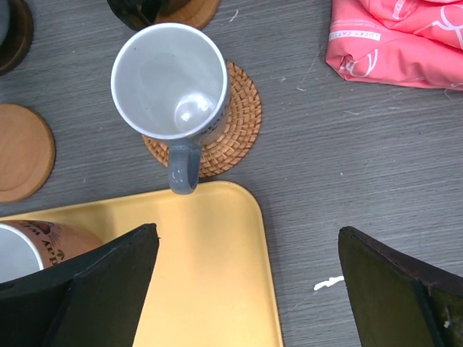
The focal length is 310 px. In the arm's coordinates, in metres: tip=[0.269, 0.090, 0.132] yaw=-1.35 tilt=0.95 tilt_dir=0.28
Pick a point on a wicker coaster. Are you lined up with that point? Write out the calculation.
Wicker coaster: at (197, 12)
Going straight down, the gripper lands at: (258, 225)
Error right in the picture ≈ -0.054 m
Error up in the picture ≈ 0.185 m
Picture right, in the arm's axes = (cos(yaw), sin(yaw)) = (cos(-1.35), sin(-1.35)) = (0.219, -0.976)
Picture up, in the arm's axes = (-sin(yaw), cos(yaw)) = (0.976, 0.219)
Move = error right × picture right + error up × picture up = -0.054 × (0.219, -0.976) + 0.185 × (0.976, 0.219) = (0.169, 0.093) m
Target = tip + move = (0.269, 0.090) + (0.169, 0.093) = (0.438, 0.183) m
Distance to move = √(0.169² + 0.093²) = 0.193 m
Lined up (within 0.02 m)? 0.193 ≥ 0.02, so no
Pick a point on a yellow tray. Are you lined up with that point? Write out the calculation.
Yellow tray: at (210, 327)
Going straight down, the gripper lands at: (258, 225)
Error right in the picture ≈ -0.042 m
Error up in the picture ≈ -0.087 m
Picture right, in the arm's axes = (cos(yaw), sin(yaw)) = (cos(-1.35), sin(-1.35)) = (0.219, -0.976)
Picture up, in the arm's axes = (-sin(yaw), cos(yaw)) = (0.976, 0.219)
Move = error right × picture right + error up × picture up = -0.042 × (0.219, -0.976) + (-0.087) × (0.976, 0.219) = (-0.094, 0.022) m
Target = tip + move = (0.269, 0.090) + (-0.094, 0.022) = (0.175, 0.112) m
Distance to move = √((-0.094)² + 0.022²) = 0.097 m
Lined up (within 0.02 m)? 0.097 ≥ 0.02, so no
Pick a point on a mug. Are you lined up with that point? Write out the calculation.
Mug: at (169, 81)
Going straight down, the gripper lands at: (258, 225)
Error right in the picture ≈ -0.066 m
Error up in the picture ≈ 0.109 m
Picture right, in the arm's axes = (cos(yaw), sin(yaw)) = (cos(-1.35), sin(-1.35)) = (0.219, -0.976)
Picture up, in the arm's axes = (-sin(yaw), cos(yaw)) = (0.976, 0.219)
Move = error right × picture right + error up × picture up = -0.066 × (0.219, -0.976) + 0.109 × (0.976, 0.219) = (0.092, 0.088) m
Target = tip + move = (0.269, 0.090) + (0.092, 0.088) = (0.361, 0.178) m
Distance to move = √(0.092² + 0.088²) = 0.127 m
Lined up (within 0.02 m)? 0.127 ≥ 0.02, so no
